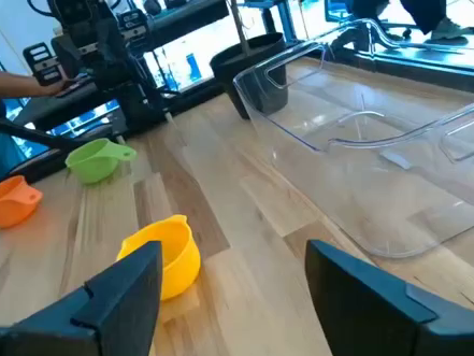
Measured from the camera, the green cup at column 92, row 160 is 550 mm away.
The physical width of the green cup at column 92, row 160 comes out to 91 mm.
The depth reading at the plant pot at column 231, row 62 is 498 mm.
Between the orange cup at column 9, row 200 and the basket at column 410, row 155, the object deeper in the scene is the orange cup.
